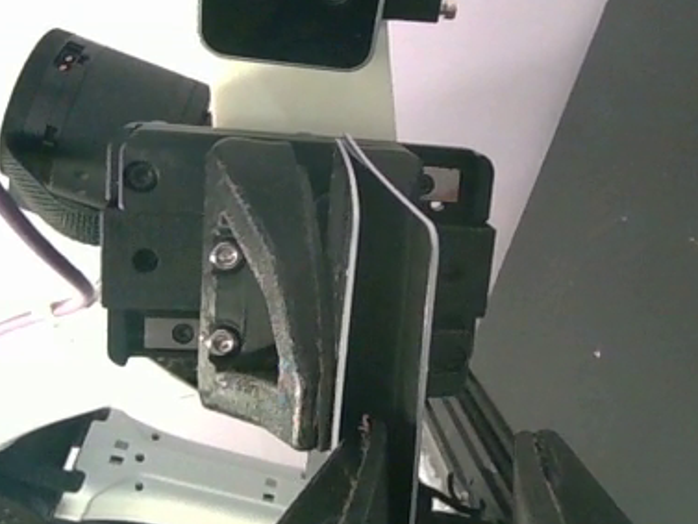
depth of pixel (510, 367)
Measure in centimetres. 70
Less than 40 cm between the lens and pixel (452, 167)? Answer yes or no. yes
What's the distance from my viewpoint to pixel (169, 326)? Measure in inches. 8
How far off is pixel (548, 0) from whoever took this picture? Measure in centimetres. 79
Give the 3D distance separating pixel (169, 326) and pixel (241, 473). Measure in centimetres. 36
